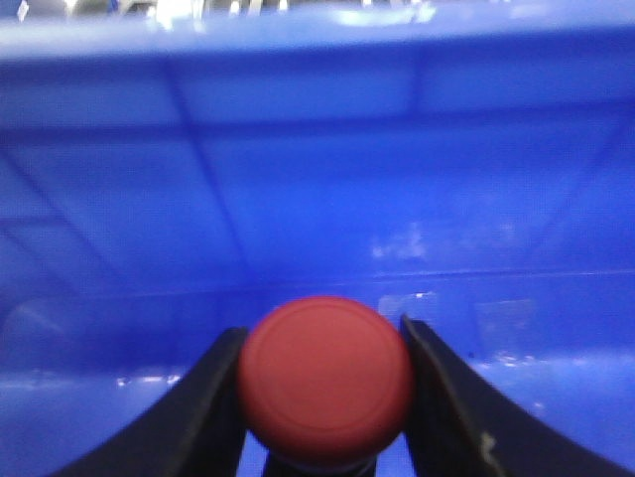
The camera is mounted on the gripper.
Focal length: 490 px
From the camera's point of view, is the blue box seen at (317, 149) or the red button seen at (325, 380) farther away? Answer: The blue box.
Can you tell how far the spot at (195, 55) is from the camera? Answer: 13.9 centimetres.
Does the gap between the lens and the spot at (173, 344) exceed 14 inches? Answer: No.
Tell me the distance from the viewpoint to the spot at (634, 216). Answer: 22.1 centimetres.
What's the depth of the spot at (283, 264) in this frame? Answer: 25.0 centimetres.
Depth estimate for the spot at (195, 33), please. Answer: 13.9 centimetres.
